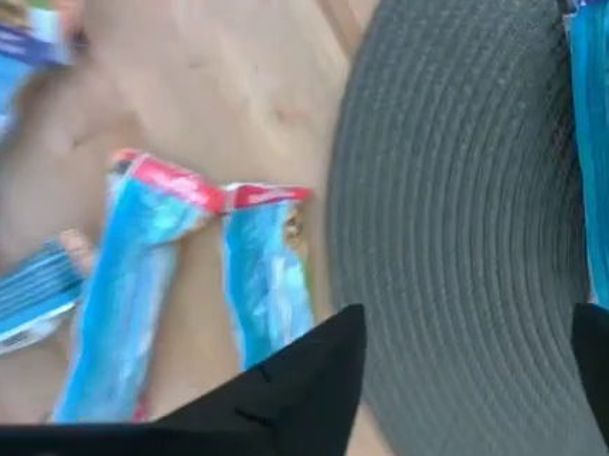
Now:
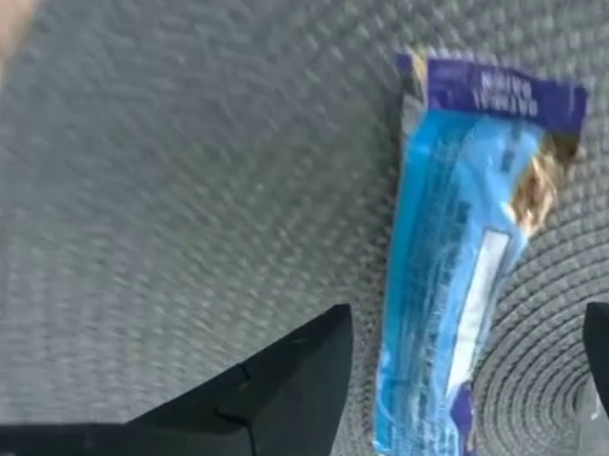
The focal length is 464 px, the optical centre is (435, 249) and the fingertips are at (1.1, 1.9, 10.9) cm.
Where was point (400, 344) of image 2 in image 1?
[595, 171]
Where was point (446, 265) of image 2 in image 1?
out of view
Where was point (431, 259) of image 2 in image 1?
[603, 86]
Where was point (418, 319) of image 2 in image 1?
[604, 142]
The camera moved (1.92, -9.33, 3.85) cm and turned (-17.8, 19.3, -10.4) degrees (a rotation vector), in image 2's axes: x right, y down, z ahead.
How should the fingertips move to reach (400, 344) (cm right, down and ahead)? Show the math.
In image 1: (595, 171)
Lens distortion: small
Without the rotation = (595, 171) rotated by (17.8, -19.3, 10.4) degrees = (465, 38)
Parallax in y = 38 − 344 = -306 px
Pixels from centre = 38 − 249 = -211 px
Depth = (focal length × move down − pixels from centre × move ahead) / parallax = (464 × (-9.33) − (-211) × 3.85) / (-306) = (-4329.12 − (-812.35)) / (-306) = -3516.77 / (-306) = 11.5 cm
Right of the camera = (x − centre x) × depth / focal length = (400 − 435) × 11.5 / 464 = -0.9 cm
Down from the camera = (y − centre y) × depth / focal length = (344 − 249) × 11.5 / 464 = 2.4 cm
From the fingertips = (right, down, depth) − fingertips = (-0.9, 2.4, 11.5) − (1.1, 1.9, 10.9) = (-2.0, 0.5, 0.6) cm
Between the fingers? yes
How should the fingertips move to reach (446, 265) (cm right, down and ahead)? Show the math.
In image 1: out of view, so can't triangulate
Estimated depth ≈ 11.3 cm
Right of the camera = (x − centre x) × depth / focal length = (446 − 435) × 11.3 / 464 = 0.3 cm
Down from the camera = (y − centre y) × depth / focal length = (265 − 249) × 11.3 / 464 = 0.4 cm
From the fingertips = (right, down, depth) − fingertips = (0.3, 0.4, 11.3) − (1.1, 1.9, 10.9) = (-0.8, -1.5, 0.4) cm
Between the fingers? maybe
